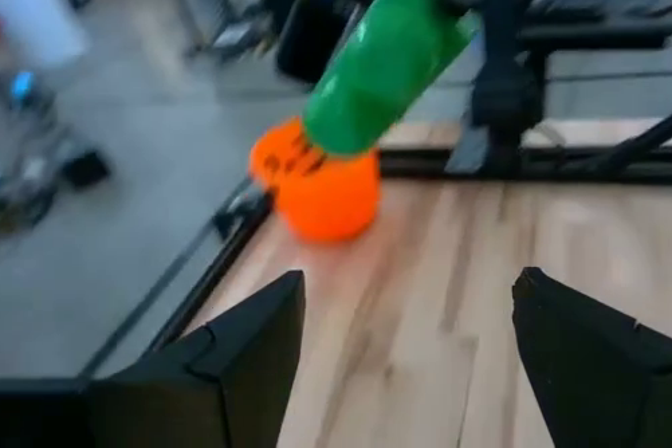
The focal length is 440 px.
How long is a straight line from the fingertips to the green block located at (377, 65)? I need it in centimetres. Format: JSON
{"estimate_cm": 6.4}
